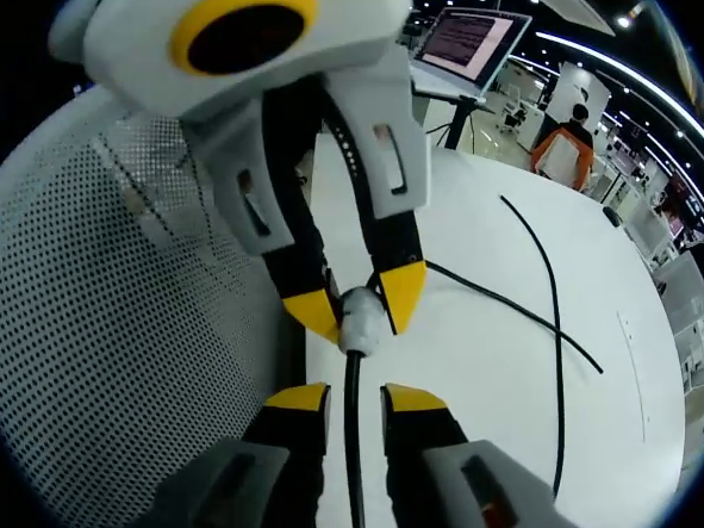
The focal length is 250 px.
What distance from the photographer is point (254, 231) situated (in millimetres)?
90

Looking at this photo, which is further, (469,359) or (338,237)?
(338,237)

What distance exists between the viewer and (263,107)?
6.8 centimetres

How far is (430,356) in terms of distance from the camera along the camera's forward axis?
21.3 cm

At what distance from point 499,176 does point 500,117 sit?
4.938 meters

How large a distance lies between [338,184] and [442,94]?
26.6cm

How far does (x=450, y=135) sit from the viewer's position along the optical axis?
613 mm

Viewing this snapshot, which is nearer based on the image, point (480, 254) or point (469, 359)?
point (469, 359)

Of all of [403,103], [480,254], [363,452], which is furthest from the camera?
[480,254]

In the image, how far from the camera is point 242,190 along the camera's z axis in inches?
3.30

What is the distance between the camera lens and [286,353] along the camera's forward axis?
21.3cm

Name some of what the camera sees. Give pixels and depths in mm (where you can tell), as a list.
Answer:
- gland (360, 323): 103 mm
- cable (354, 440)

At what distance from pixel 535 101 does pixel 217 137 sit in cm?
555.5

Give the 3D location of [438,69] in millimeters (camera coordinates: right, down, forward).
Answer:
(210, -491, 464)

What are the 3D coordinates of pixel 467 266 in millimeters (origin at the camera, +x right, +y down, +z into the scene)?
(142, 2, 288)

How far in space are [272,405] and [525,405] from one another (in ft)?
0.824

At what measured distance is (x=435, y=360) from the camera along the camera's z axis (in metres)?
0.211

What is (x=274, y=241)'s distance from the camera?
9.2 centimetres
